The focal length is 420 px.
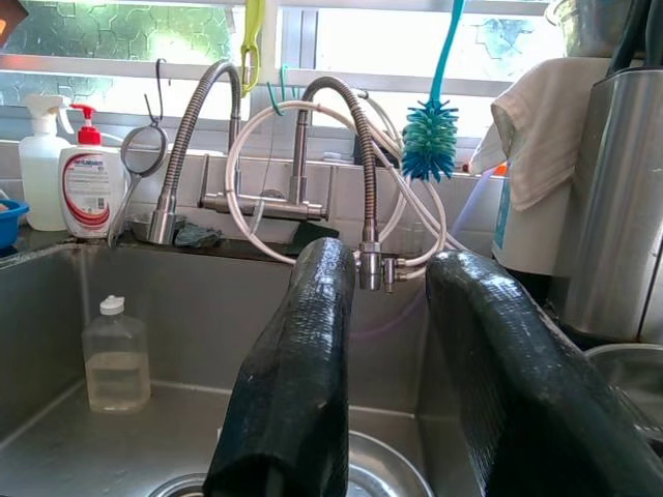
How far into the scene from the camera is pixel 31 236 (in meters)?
0.59

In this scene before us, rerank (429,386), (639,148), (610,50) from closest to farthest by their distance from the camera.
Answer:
(639,148) < (610,50) < (429,386)

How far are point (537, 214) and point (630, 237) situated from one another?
0.370 ft

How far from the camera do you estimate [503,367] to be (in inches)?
2.34

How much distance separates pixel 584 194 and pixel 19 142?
2.710ft

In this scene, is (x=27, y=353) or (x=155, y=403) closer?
(x=27, y=353)

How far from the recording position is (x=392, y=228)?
59.0cm

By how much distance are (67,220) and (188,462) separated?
388mm

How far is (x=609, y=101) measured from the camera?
1.191 ft

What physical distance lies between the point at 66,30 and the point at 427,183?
690 millimetres

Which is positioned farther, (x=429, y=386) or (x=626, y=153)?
(x=429, y=386)

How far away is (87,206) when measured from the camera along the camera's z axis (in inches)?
23.60

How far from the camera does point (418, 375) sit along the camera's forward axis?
22.88 inches

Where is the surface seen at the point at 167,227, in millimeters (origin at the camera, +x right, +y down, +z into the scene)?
(-165, -16, 419)

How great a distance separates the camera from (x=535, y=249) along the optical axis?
18.34 inches

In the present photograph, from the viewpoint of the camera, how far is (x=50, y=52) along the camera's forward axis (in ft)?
2.38

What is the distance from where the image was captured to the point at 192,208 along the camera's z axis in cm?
65.2

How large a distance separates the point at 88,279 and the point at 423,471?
546 millimetres

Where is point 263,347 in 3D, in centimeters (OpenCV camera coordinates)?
(-1.0, 1.6, 6.3)

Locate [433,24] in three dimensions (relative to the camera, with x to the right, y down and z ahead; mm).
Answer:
(161, -334, 622)

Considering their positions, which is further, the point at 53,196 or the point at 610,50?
the point at 53,196

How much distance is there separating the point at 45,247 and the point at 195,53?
0.39m

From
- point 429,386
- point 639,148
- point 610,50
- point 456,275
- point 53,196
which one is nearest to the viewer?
point 456,275
